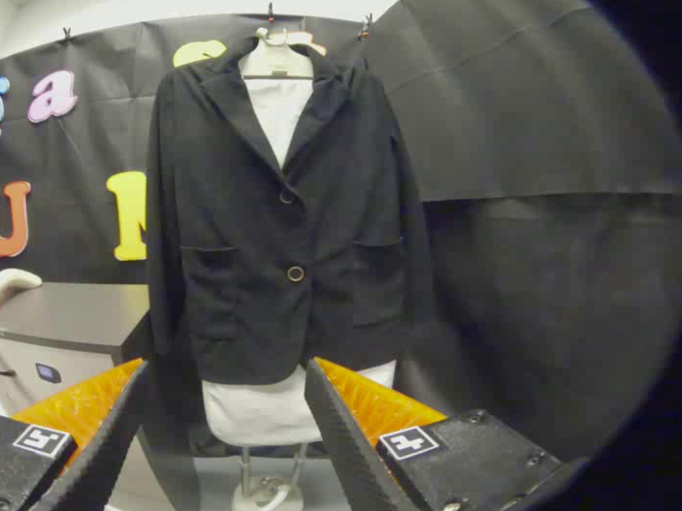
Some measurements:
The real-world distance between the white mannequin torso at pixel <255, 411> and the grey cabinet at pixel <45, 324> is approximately 0.41 m.
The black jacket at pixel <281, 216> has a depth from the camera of 0.46 m.
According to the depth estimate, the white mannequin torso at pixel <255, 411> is 0.50 m from the camera.
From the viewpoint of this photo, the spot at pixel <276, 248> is 0.46 m away.
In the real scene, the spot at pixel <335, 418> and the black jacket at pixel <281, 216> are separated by 0.39 m, point to point.
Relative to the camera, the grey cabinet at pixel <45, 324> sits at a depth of 0.31 m.
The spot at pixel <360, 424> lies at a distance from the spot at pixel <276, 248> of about 0.39 m.
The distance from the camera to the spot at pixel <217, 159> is 0.43 m.
